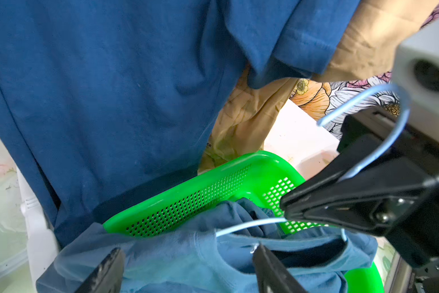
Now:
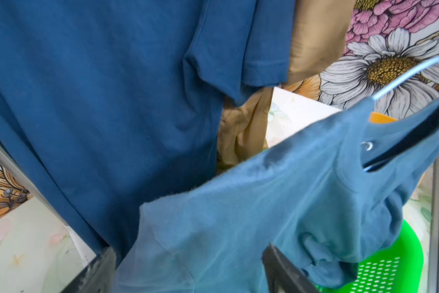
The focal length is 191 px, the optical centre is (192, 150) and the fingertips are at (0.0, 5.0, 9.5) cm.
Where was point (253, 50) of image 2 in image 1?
[303, 14]
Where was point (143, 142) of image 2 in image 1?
[131, 89]
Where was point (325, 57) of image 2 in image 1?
[374, 63]
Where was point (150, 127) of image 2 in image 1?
[145, 75]
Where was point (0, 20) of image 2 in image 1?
out of view
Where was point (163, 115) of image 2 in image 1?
[164, 64]
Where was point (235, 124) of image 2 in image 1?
[241, 109]
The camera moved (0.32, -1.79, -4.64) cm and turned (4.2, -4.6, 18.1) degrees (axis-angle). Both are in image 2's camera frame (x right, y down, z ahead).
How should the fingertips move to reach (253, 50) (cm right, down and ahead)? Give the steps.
Match in image 1: (303, 14)
Lens distortion: small
Corrected for the turn = (303, 14) rotated by (-4.2, 4.6, -18.1) degrees = (271, 0)
Shift in y = 0 - 50 = -50 px
Pixels from centre = 0 - 150 = -150 px
Depth = (focal length · move down - pixels from centre · move ahead) / shift = (191 · (-1.79) - (-150) · (-4.64)) / (-50) = (-341.89 - 696) / (-50) = -1037.89 / (-50) = 20.8 cm
Right of the camera ≈ 6.7 cm
Down from the camera ≈ -10.2 cm
Offset = (right, down, depth) - fingertips = (6.7, -10.2, 20.8) - (0.0, 5.0, 9.5) = (6.7, -15.2, 11.3) cm
Is that point where the fingertips would close? no
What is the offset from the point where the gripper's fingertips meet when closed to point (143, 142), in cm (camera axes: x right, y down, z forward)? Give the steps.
Match in image 1: (131, 89)
Lens distortion: small, but non-square pixels can throw off triangulation
Depth by eye ≈ 30.6 cm
Right of the camera = (x - centre x) · depth / focal length = (143 - 192) · 30.6 / 191 = -7.9 cm
Down from the camera = (y - centre y) · depth / focal length = (142 - 150) · 30.6 / 191 = -1.3 cm
Offset = (right, down, depth) - fingertips = (-7.9, -1.3, 30.6) - (0.0, 5.0, 9.5) = (-7.9, -6.3, 21.1) cm
Is that point where the fingertips would close? no
